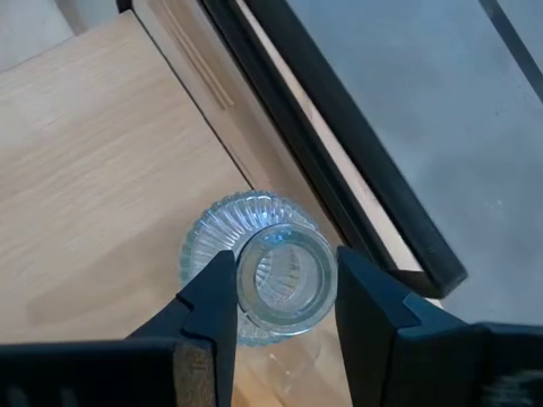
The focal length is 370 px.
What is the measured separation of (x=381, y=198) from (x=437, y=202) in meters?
1.306

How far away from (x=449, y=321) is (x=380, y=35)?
1435 millimetres

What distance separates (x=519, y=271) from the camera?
4.389 feet

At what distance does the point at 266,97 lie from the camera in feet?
0.913

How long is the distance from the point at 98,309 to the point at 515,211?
1.507 metres

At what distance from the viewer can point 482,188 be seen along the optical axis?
133.8cm

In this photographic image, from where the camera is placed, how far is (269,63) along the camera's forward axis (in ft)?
0.900

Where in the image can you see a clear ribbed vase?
[251, 266]

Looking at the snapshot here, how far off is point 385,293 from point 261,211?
0.068 metres

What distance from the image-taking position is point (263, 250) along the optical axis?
104mm

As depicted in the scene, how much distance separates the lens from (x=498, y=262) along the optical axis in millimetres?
1321

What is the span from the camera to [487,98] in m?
1.382

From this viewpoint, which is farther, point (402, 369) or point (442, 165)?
point (442, 165)

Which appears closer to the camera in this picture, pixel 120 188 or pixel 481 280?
pixel 120 188

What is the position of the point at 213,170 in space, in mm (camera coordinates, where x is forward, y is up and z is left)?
(227, 21, 37)

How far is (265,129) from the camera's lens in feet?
0.933

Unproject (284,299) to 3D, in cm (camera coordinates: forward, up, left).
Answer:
(10.4, -2.7, -0.3)

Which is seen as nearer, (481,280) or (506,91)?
(481,280)
